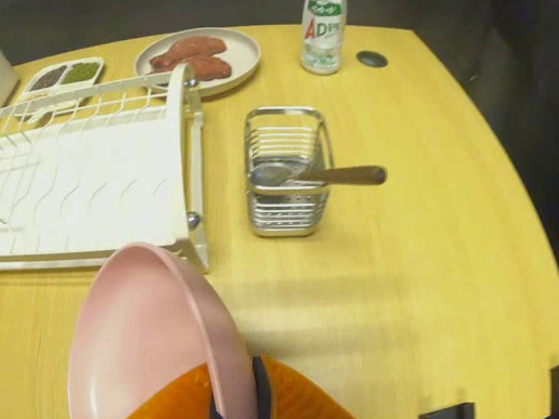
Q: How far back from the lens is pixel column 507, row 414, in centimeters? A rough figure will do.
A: 22cm
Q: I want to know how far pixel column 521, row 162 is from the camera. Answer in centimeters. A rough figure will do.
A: 69cm
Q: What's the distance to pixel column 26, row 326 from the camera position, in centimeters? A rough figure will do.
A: 27cm
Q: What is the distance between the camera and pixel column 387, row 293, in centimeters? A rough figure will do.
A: 30cm
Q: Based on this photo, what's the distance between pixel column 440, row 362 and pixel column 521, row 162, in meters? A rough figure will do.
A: 0.66m
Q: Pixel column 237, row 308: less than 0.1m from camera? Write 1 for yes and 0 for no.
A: 0
